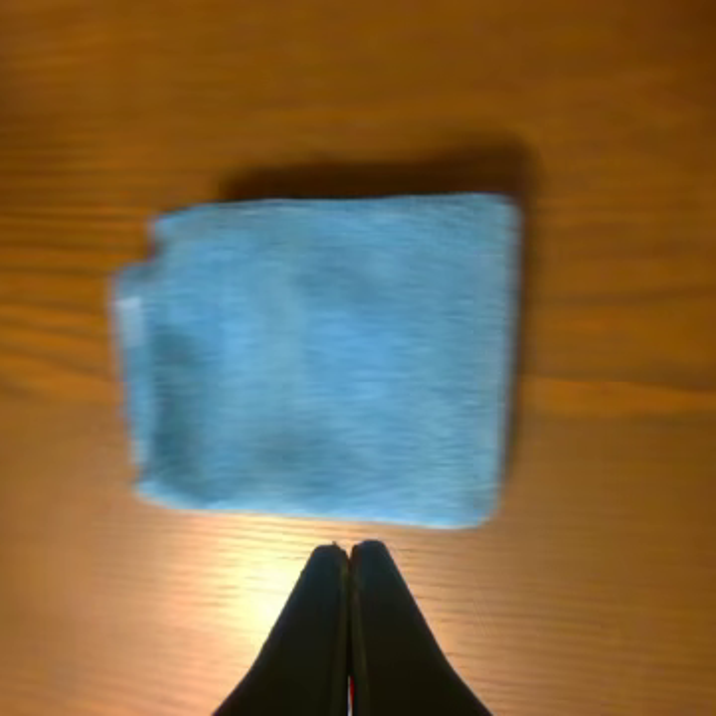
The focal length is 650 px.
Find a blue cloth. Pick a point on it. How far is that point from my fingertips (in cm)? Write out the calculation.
Where the fingertips would meet: at (338, 592), depth ≈ 9.5 cm
Blue cloth: at (317, 311), depth ≈ 24.0 cm
Forward = object depth - fingertip depth = 24.0 - 9.5 = 14.5 cm
Right of the fingertips ≈ -0.8 cm
Down from the fingertips ≈ -5.1 cm
Total distance = √(forward² + right² + down²) = √(14.5² + (-0.8)² + (-5.1)²) = 15.4 cm
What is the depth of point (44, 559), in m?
0.328
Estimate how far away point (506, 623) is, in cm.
27.8
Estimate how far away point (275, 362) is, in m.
0.247
